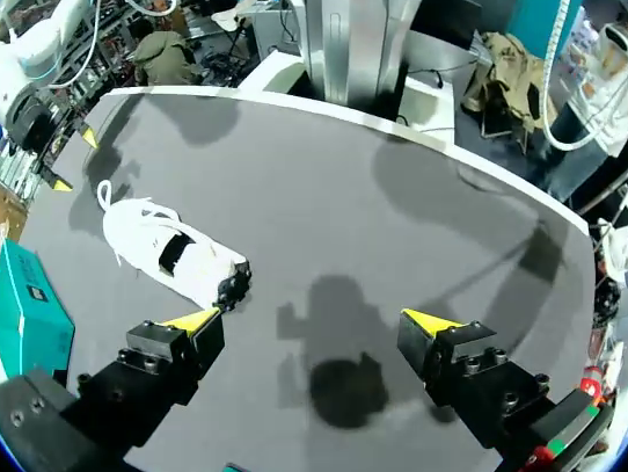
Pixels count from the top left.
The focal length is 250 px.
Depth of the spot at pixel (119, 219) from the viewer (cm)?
Around 28.6 cm.
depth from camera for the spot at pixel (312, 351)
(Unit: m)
Around 0.292 m.
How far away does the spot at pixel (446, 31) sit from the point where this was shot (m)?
Roughly 0.585 m.
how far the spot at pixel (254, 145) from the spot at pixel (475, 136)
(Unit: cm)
The distance is about 165.8 cm.
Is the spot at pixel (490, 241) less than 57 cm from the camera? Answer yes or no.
yes
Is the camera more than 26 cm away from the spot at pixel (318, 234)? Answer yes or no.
yes
